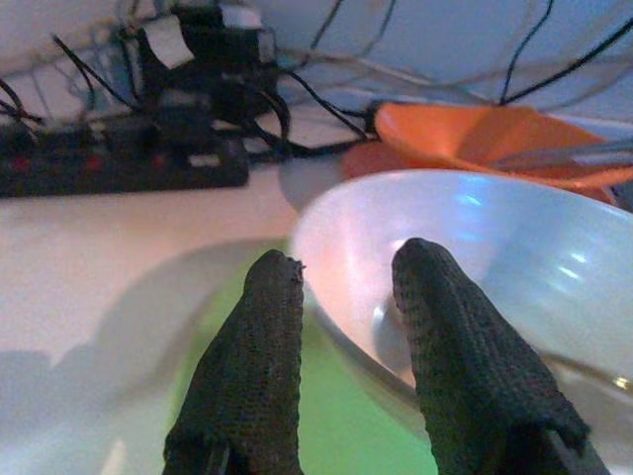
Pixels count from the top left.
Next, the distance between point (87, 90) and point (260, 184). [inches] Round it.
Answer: 12 in
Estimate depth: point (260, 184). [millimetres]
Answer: 356 mm
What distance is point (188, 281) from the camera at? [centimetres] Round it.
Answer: 24 cm
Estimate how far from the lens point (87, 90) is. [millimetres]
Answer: 481 mm
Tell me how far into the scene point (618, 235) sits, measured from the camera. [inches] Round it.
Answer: 7 in
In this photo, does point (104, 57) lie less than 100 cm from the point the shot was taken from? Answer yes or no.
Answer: yes
